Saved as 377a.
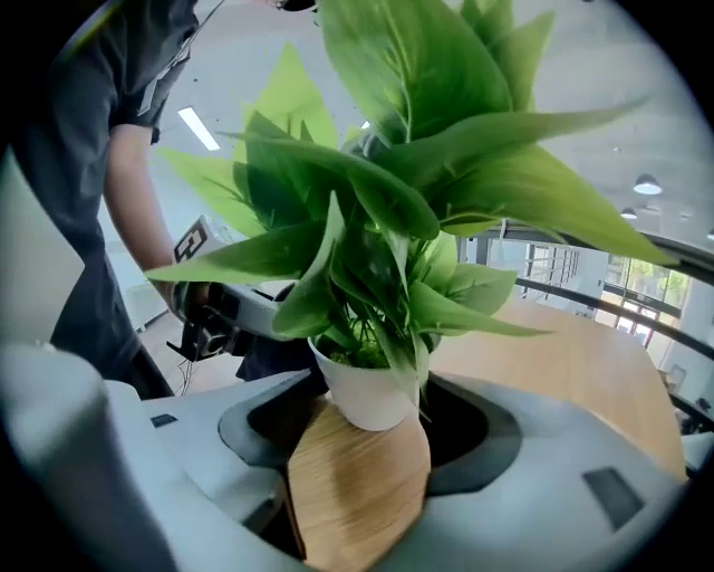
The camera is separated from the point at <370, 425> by 129 mm.
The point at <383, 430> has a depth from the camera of 138 mm.
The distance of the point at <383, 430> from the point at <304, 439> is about 80 mm.
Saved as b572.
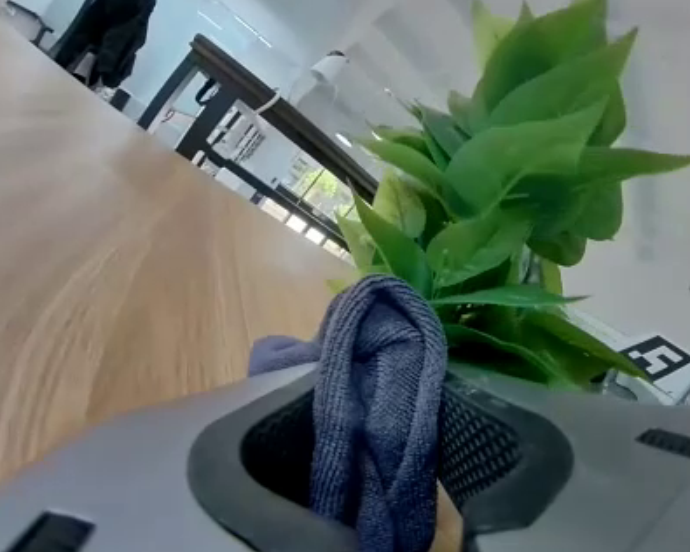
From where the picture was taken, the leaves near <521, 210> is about 102 mm away.
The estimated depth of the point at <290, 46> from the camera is 3485 mm.
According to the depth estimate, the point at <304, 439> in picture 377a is 130 mm from the camera.
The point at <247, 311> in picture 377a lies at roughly 123 mm from the camera.
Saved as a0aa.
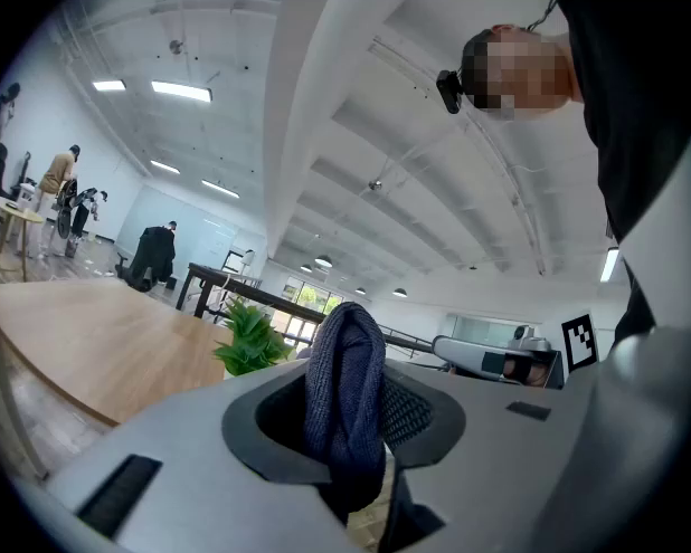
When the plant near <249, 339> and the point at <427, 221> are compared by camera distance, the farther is the point at <427, 221>.
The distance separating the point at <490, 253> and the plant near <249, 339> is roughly 4609 mm.
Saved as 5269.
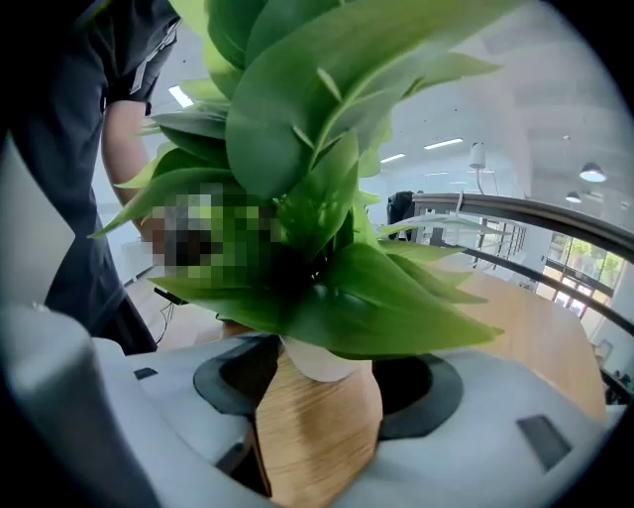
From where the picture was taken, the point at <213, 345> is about 63 mm away.
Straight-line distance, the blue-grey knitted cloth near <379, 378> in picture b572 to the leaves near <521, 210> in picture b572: 95 mm.
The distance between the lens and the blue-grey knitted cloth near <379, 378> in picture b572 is 91 mm.
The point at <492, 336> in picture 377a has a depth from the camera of 252 mm.
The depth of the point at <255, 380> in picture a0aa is 63 mm.
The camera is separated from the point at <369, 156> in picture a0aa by 2523 mm.
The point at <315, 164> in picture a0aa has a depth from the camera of 2978 mm.
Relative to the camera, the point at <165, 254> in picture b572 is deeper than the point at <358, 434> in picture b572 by 143 mm.
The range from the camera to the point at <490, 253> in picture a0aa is 3213 mm.
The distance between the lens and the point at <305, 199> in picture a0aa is 4092 mm.
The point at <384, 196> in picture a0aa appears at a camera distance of 3230 mm.
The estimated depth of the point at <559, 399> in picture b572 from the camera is 65 mm.
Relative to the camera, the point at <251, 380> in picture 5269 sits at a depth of 63 mm.
